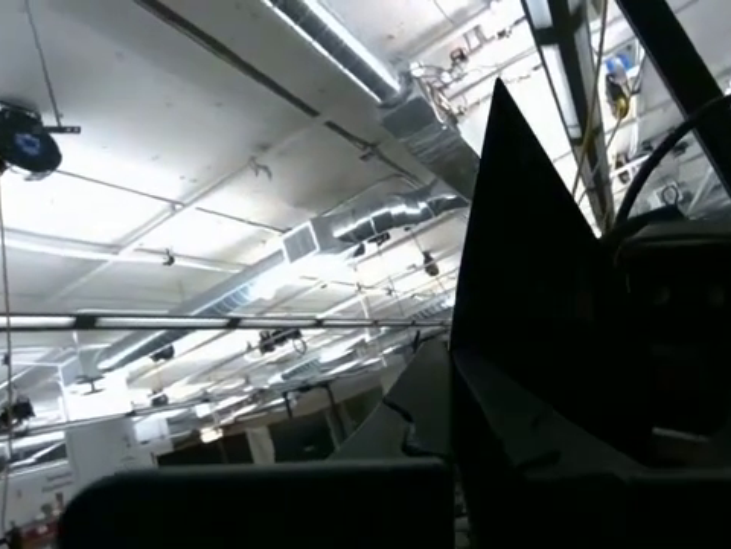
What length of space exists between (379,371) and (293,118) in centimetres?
267.8

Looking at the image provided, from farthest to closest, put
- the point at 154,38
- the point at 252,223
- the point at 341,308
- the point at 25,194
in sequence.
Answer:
the point at 341,308 → the point at 252,223 → the point at 25,194 → the point at 154,38

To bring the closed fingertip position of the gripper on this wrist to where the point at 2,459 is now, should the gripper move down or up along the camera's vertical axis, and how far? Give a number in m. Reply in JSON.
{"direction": "down", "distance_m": 1.502}

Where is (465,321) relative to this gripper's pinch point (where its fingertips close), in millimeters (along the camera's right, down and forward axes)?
(2, -10, 1)

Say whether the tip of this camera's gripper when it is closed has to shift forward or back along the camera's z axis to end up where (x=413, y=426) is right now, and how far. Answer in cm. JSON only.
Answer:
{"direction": "back", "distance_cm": 4.0}

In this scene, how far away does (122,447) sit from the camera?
4.635 meters

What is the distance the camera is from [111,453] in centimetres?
455.9

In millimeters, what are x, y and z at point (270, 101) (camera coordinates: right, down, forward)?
(-510, -942, 2749)

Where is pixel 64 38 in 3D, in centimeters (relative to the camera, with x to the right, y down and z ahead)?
(-119.8, -94.3, 208.7)

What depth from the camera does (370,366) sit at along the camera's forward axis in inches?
189.35

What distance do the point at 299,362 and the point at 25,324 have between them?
226.4cm

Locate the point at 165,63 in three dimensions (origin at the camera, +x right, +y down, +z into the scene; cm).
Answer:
(-90.4, -96.0, 233.3)

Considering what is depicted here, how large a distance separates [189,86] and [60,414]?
11.584ft

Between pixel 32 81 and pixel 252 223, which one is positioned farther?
pixel 252 223

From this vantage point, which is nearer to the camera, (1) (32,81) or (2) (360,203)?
(1) (32,81)

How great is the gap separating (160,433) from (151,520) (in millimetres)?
5431

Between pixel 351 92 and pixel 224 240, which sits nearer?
pixel 351 92

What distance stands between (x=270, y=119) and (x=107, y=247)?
1.546 meters

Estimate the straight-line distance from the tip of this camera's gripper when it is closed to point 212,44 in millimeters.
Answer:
2534

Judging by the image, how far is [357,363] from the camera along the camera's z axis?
15.918ft

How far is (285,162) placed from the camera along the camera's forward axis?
10.759 feet

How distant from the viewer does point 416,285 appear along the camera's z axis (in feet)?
15.736

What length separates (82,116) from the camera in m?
2.475

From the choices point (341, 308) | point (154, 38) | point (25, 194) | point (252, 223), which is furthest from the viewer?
point (341, 308)

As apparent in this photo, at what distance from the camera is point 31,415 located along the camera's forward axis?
14.906ft

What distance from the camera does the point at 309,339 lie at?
16.441 feet

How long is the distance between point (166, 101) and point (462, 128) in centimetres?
181.5
